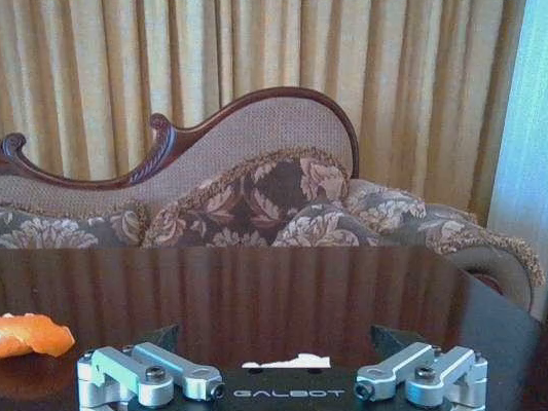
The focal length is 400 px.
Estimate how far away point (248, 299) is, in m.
0.369
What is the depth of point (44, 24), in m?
1.892
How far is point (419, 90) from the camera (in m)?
2.109
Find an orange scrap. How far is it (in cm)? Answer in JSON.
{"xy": [19, 337], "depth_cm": 26.0}
